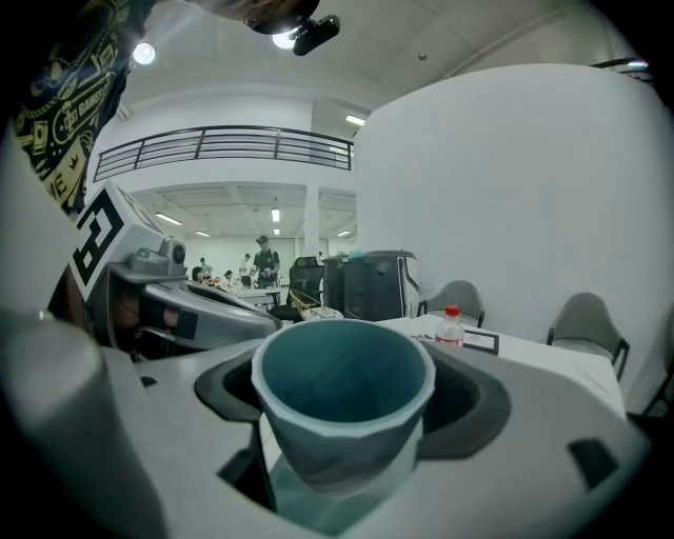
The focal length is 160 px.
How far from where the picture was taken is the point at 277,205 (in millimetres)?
4091

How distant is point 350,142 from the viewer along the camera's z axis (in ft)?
10.076

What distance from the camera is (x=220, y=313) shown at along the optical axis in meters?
0.086

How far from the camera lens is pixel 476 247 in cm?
105.3

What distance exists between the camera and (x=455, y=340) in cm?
25.4

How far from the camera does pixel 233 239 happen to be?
5384mm

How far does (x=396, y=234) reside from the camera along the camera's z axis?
1984 mm

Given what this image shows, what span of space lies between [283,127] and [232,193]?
67.58 inches

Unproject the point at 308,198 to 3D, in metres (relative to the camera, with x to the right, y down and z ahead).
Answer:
(-0.574, -1.192, 2.656)

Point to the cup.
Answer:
[342, 395]

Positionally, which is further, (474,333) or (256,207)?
(256,207)

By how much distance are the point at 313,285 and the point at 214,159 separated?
277.0 cm

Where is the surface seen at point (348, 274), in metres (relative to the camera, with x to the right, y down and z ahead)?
(0.077, 0.087, 1.577)

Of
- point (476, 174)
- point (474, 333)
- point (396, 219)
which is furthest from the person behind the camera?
point (396, 219)

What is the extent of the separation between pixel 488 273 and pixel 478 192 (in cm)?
65.7

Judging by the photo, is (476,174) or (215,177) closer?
(476,174)

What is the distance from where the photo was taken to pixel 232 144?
222.0 cm

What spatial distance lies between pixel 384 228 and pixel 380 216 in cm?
23.0
